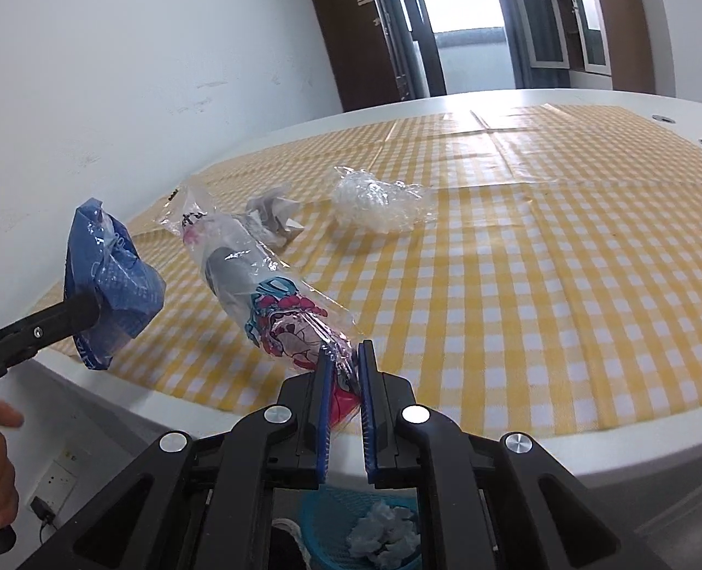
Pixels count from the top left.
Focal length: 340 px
Work out whether point 491,75 or point 391,128 is the more distant one. -> Point 491,75
Work out whether point 196,237 or point 215,450 is the more distant one. -> Point 196,237
Work out whether point 455,296 or point 203,215 is the more distant one. -> Point 455,296
Estimate depth: point 431,15. Round it. -> Approx. 250 centimetres
Can you measure point 491,75 to point 203,215? Round it. -> Approx. 371 centimetres
